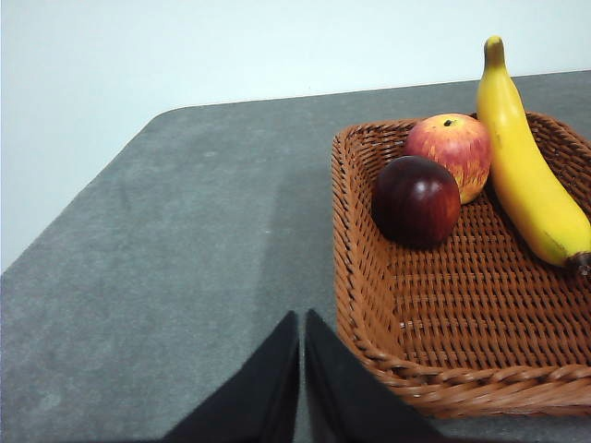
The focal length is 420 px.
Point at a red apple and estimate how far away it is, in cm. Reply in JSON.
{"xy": [450, 152], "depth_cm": 32.0}
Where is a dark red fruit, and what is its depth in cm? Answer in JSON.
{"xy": [416, 200], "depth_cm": 28.7}
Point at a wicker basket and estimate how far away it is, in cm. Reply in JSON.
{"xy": [370, 341], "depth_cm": 18.5}
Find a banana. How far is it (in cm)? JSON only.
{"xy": [526, 175], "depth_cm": 31.1}
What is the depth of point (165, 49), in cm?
65.7
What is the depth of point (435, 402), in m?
0.163
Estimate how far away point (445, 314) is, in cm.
26.0
